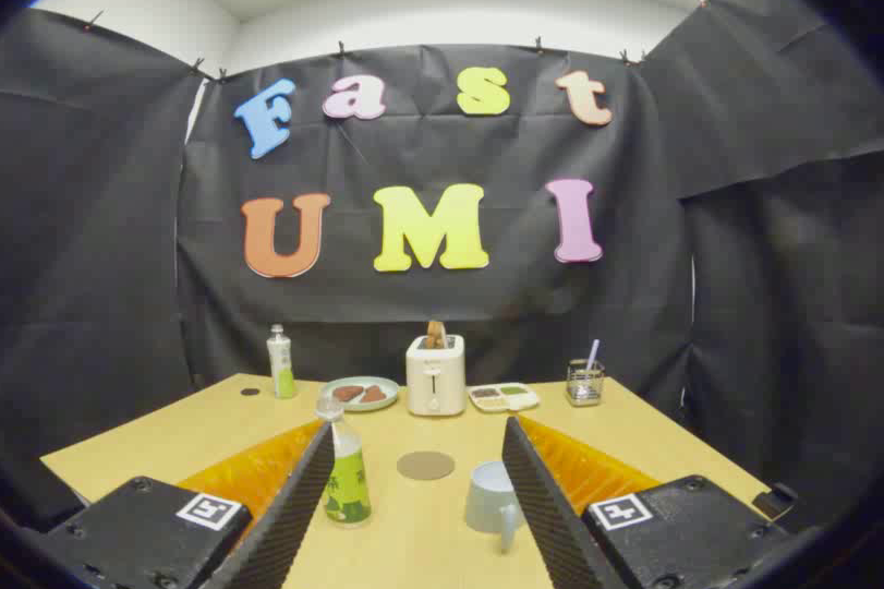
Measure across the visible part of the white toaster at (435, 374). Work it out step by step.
Actual span ≈ 12.4 cm
Edge pixels: (406, 376), (464, 374)
Span in pixels = √((464 - 406)² + (376 - 374)²) = 58 px
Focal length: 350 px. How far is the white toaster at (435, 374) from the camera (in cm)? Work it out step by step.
Depth = focal length × actual span / span in pixels = 350 × 12.4 / 58 = 74.8 cm
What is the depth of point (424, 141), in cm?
108.1
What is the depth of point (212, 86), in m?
1.07
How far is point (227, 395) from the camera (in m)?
0.79
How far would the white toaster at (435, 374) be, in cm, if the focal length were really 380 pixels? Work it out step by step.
Depth = focal length × actual span / span in pixels = 380 × 12.4 / 58 = 81.2 cm
